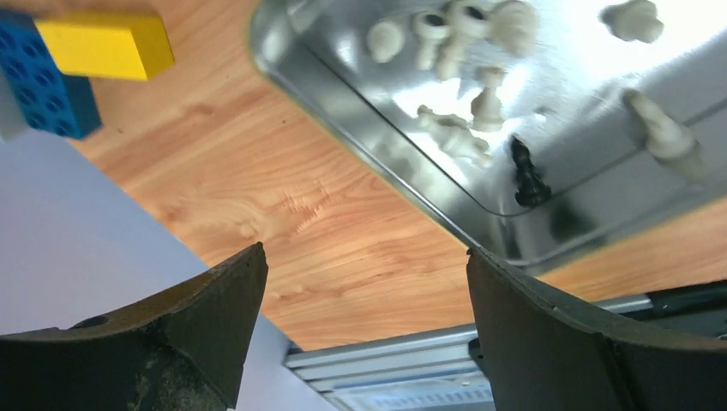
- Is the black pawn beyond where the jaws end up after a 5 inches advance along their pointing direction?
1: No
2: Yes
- 1
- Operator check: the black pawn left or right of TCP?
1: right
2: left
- 1
